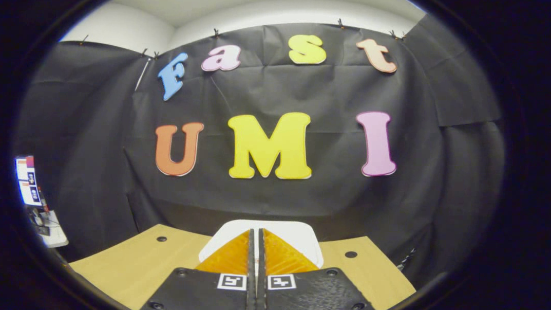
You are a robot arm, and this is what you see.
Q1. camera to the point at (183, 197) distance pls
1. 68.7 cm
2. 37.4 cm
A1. 1.

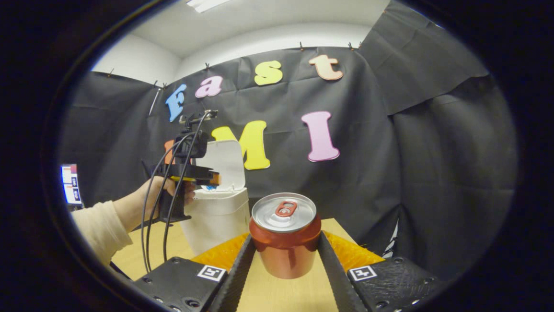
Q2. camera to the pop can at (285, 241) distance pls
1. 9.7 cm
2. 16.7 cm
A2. 1.

